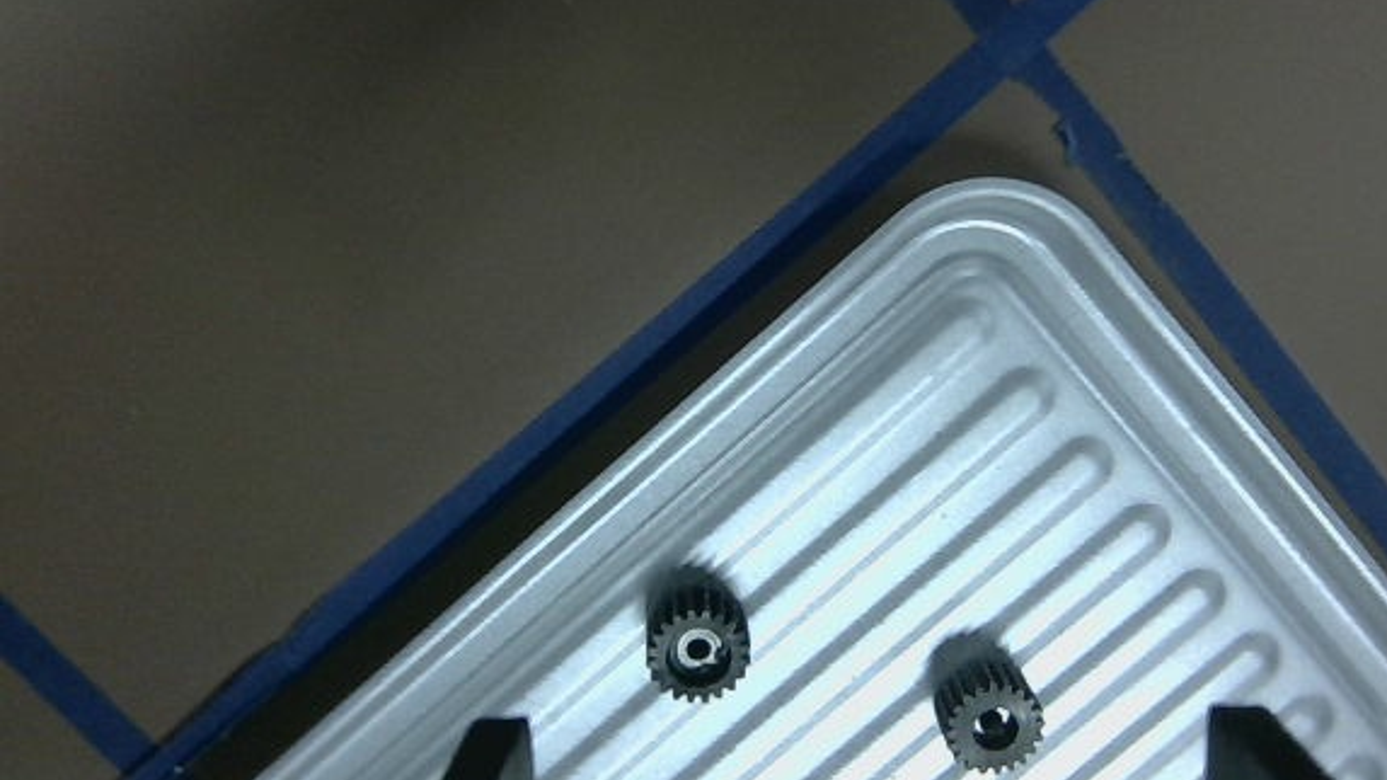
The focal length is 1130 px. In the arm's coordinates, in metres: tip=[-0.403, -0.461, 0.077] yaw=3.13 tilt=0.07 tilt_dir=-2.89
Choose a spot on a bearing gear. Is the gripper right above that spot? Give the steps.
Bearing gear: at (695, 623)
Where the gripper would land: (809, 565)
Error right in the image ~ -0.025 m
Error up in the image ~ -0.008 m
Image right, in the arm's axes = (cos(yaw), sin(yaw)) = (cos(3.13), sin(3.13)) = (-1.000, 0.012)
Image up, in the arm's axes = (-sin(yaw), cos(yaw)) = (-0.012, -1.000)
Move = error right * image right + error up * image up = -0.025 * (-1.000, 0.012) + (-0.008) * (-0.012, -1.000) = (0.025, 0.008) m
Target = tip + move = (-0.403, -0.461) + (0.025, 0.008) = (-0.378, -0.453) m
Distance to move = sqrt(0.025**2 + 0.008**2) = 0.026 m
Lined up (within 0.02 m)? 0.026 >= 0.02, so no
